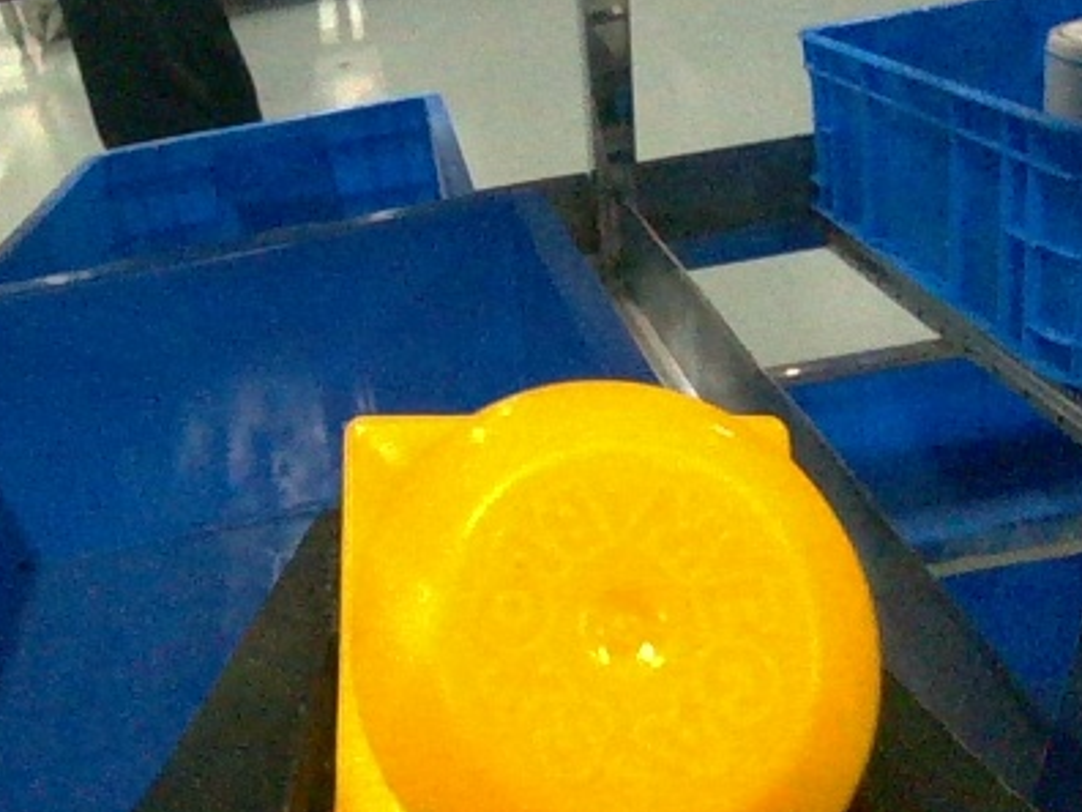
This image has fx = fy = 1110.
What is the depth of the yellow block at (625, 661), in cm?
6.2
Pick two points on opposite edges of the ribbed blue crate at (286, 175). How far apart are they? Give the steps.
Real size ≈ 33.0 cm
Edge pixels: (26, 222), (457, 146)
Size in pixels = sqrt((457 - 26)^2 + (222 - 146)^2) = 438 px
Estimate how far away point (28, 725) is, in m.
0.530
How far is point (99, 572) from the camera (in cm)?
61.9
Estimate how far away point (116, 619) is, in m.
0.585
